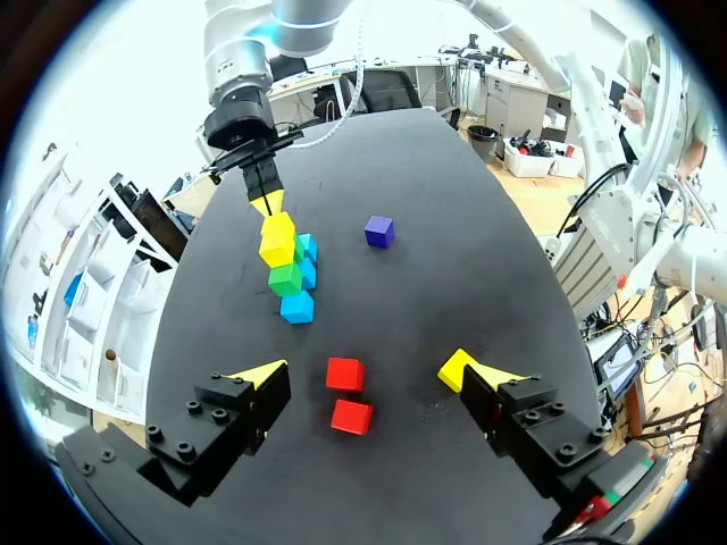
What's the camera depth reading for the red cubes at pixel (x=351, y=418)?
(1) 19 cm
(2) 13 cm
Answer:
(1) 19 cm
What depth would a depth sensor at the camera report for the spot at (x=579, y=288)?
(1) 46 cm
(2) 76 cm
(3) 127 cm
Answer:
(1) 46 cm
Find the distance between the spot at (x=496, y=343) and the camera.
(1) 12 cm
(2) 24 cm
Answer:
(2) 24 cm
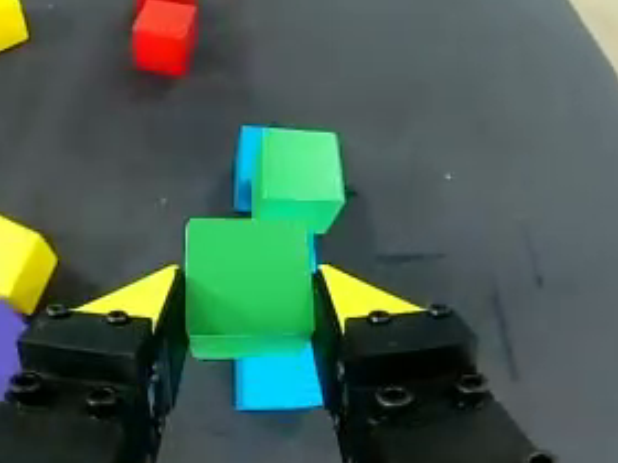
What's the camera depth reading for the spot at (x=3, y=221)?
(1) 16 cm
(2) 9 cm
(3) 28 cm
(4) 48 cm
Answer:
(1) 16 cm
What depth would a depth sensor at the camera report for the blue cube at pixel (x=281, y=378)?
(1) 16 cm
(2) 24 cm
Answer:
(1) 16 cm
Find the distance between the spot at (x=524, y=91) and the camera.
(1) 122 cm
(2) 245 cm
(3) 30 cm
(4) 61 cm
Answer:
(3) 30 cm
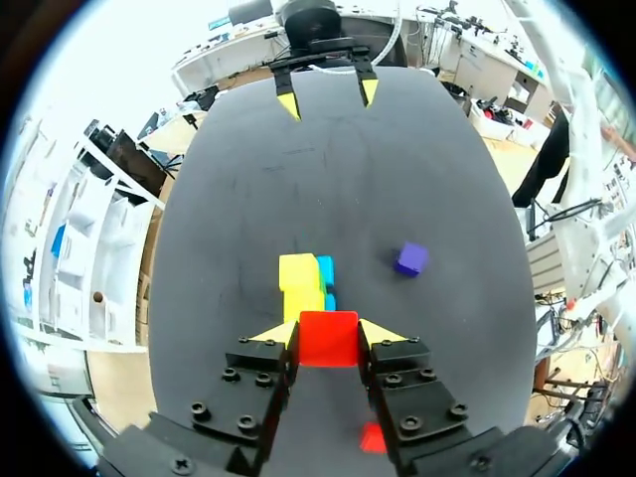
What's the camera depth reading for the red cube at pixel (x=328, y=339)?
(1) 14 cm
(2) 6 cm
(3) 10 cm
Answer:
(3) 10 cm
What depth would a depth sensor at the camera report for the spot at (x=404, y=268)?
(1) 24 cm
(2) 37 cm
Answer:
(1) 24 cm
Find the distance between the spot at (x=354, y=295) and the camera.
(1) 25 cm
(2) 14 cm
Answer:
(1) 25 cm
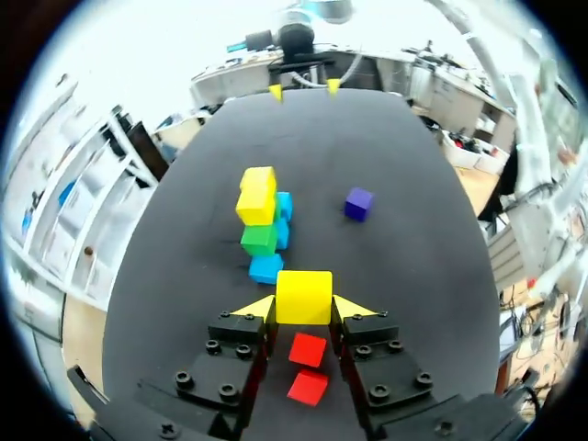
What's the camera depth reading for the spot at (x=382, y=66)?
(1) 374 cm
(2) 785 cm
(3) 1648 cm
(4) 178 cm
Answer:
(4) 178 cm
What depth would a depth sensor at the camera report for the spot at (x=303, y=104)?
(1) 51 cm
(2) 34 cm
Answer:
(1) 51 cm
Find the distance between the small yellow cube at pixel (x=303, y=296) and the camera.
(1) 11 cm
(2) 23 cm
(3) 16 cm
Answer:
(1) 11 cm
